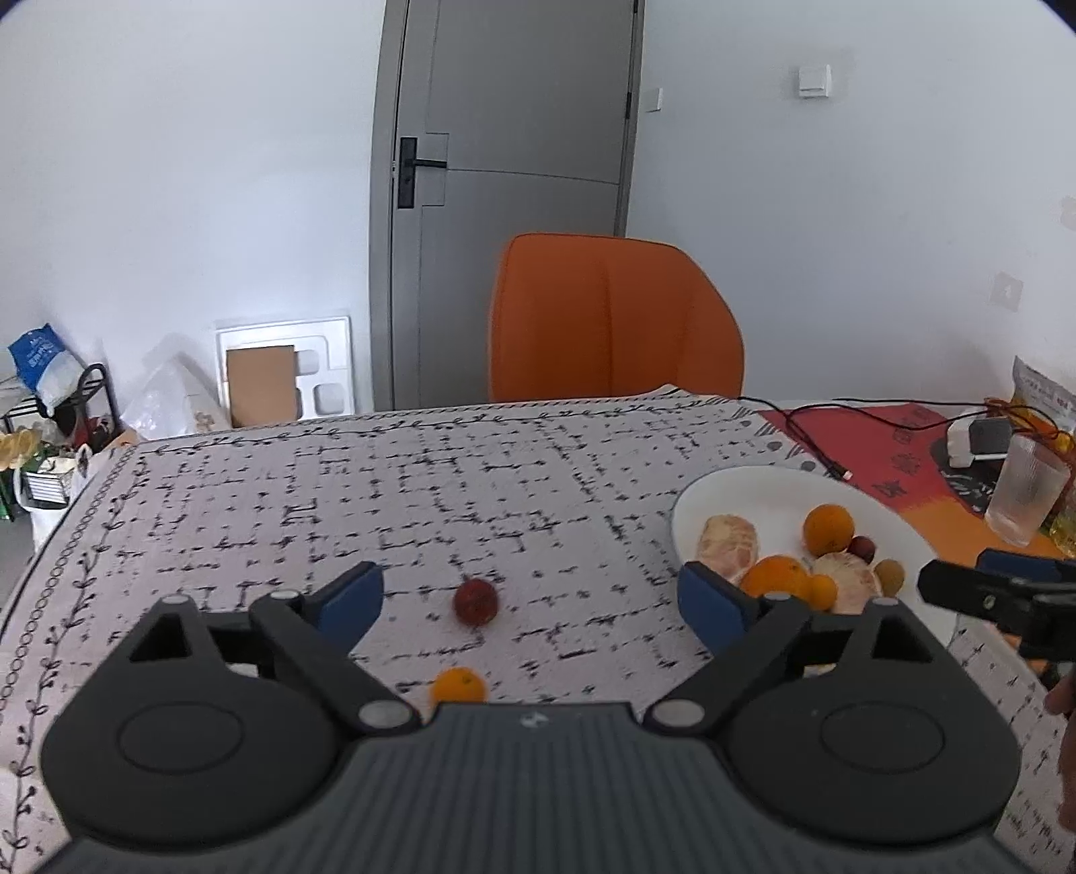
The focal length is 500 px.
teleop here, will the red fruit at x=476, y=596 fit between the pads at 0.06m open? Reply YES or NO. YES
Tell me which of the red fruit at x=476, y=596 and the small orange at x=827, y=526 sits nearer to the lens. the red fruit
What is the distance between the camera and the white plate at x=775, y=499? 34.2cm
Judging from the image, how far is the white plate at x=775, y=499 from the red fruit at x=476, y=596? 23.2cm
